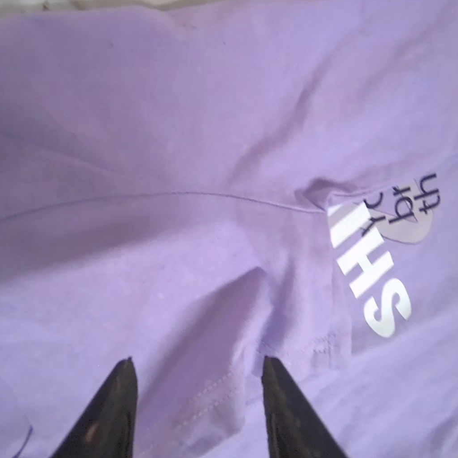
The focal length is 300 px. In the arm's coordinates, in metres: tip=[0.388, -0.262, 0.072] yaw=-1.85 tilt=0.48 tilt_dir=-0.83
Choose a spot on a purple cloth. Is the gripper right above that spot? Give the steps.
Purple cloth: at (101, 171)
Going straight down, the gripper lands at: (167, 307)
Offset right in the picture ≈ -0.030 m
Offset up in the picture ≈ 0.061 m
Picture right, in the arm's axes = (cos(yaw), sin(yaw)) = (cos(-1.85), sin(-1.85)) = (-0.276, -0.961)
Picture up, in the arm's axes = (-sin(yaw), cos(yaw)) = (0.961, -0.276)
Move = offset right × picture right + offset up × picture up = -0.030 × (-0.276, -0.961) + 0.061 × (0.961, -0.276) = (0.067, 0.012) m
Goal = tip + move = (0.388, -0.262) + (0.067, 0.012) = (0.455, -0.250) m
Length of the move = √(0.067² + 0.012²) = 0.068 m
Lined up (within 0.02 m)? 0.068 ≥ 0.02, so no
